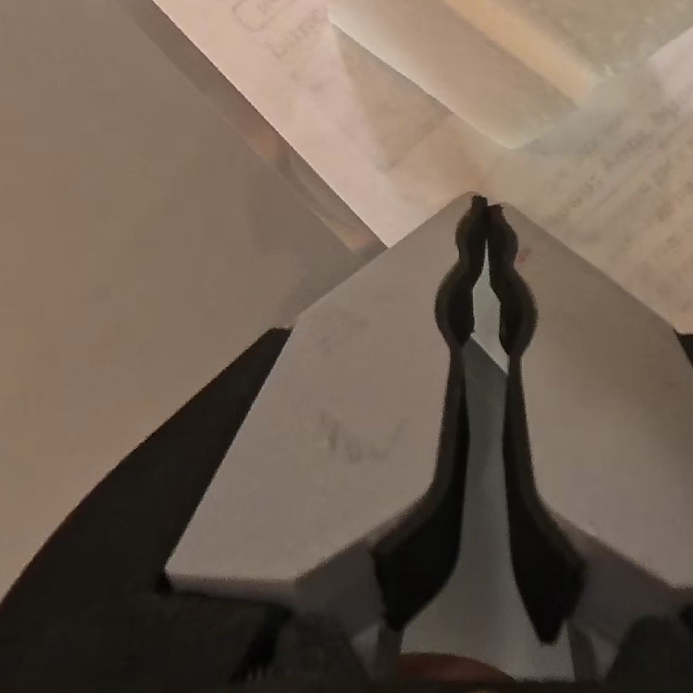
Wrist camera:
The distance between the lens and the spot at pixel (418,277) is 10.6 cm.
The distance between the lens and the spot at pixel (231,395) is 9.2 cm.
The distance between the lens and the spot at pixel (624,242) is 14.7 cm.
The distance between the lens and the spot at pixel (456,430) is 8.6 cm.
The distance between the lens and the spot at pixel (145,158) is 14.5 cm.
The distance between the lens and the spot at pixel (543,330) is 9.3 cm.
